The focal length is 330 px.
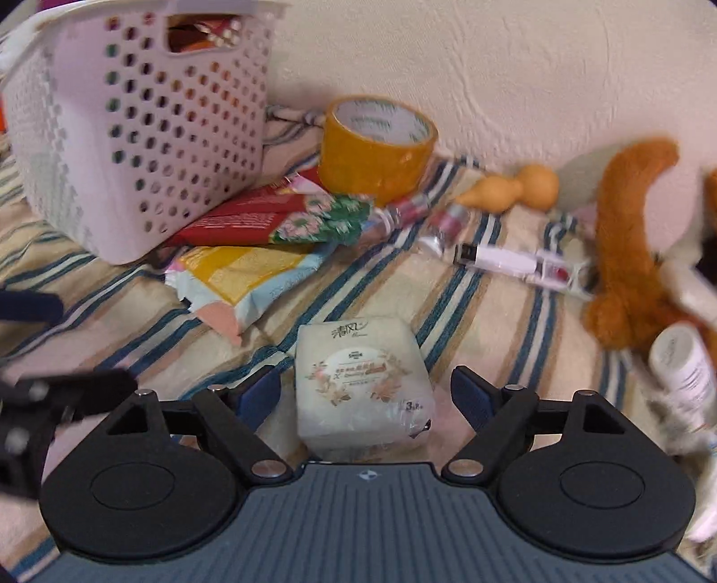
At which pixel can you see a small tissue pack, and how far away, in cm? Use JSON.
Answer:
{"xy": [363, 359], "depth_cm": 12.5}

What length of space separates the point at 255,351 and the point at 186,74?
173 mm

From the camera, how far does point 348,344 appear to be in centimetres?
13.1

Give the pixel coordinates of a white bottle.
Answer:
(686, 363)

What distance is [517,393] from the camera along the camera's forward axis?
0.087 m

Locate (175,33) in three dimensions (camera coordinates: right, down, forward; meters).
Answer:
(-0.105, -0.148, 0.124)

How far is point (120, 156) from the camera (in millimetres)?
139

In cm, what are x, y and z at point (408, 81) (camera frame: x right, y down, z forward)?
(4.6, -19.7, 26.4)

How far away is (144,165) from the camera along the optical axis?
0.520 feet

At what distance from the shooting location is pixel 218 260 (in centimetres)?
18.9

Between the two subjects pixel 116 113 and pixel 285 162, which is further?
pixel 285 162

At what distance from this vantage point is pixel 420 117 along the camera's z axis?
253 mm

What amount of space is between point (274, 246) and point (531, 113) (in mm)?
236

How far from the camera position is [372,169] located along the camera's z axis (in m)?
0.223

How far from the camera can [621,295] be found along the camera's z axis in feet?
0.547

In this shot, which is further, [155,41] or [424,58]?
[424,58]

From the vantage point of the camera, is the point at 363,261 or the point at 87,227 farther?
the point at 363,261

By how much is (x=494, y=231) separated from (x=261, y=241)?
17.3cm

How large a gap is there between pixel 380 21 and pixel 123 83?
24.2 cm
